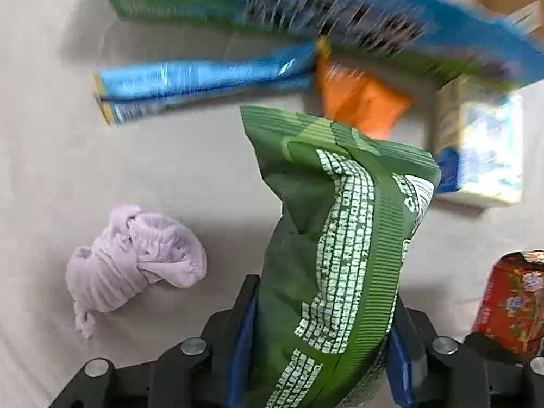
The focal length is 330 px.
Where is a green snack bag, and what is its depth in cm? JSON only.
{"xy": [340, 260], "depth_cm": 8.0}
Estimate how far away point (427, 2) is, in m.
0.119
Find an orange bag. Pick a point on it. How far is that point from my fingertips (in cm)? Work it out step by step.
Where the fingertips would meet: at (315, 282), depth ≈ 13.1 cm
Orange bag: at (362, 98), depth ≈ 17.8 cm
Ahead = object depth - fingertip depth = 17.8 - 13.1 = 4.7 cm
Right of the fingertips ≈ 2.6 cm
Down from the fingertips ≈ -8.8 cm
Total distance = √(ahead² + right² + down²) = √(4.7² + 2.6² + (-8.8)²) = 10.3 cm
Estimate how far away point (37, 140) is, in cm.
14.2
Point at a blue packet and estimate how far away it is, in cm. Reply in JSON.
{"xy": [198, 86], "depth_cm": 15.5}
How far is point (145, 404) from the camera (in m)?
0.062
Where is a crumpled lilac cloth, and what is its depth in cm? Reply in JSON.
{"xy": [133, 260], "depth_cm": 15.0}
